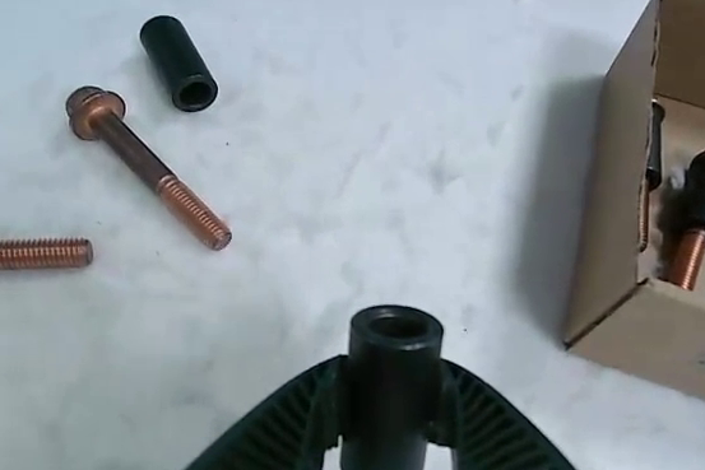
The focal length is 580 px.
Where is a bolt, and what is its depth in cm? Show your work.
Pixel: (94, 110)
Endpoints: (73, 91), (226, 243)
Size in the image = sqrt((226 - 73)^2 + (243 - 91)^2) = 216 px
Physical size: about 7.7 cm
Depth = focal length * physical size / size in the image = 580 * 7.7 / 216 = 20.7 cm
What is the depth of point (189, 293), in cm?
19.3
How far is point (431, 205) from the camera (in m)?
0.221
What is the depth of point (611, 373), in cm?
19.7
